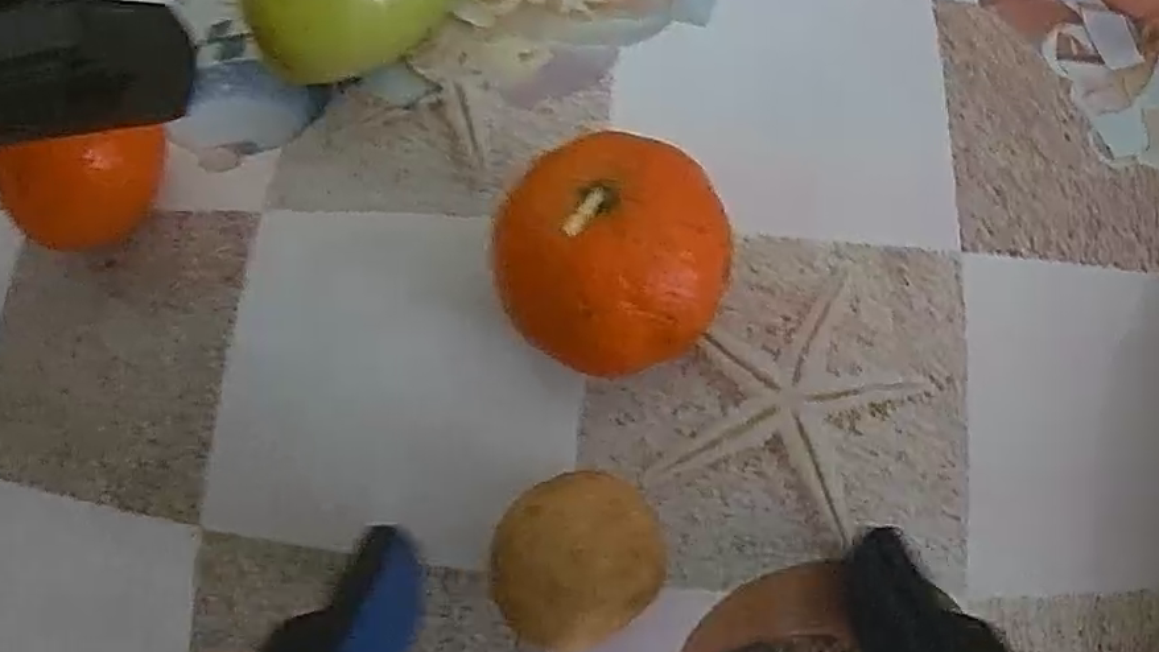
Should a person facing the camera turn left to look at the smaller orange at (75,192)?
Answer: no
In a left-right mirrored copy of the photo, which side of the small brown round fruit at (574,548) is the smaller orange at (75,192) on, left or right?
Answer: right
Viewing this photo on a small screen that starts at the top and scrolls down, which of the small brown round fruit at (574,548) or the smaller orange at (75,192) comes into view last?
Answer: the small brown round fruit
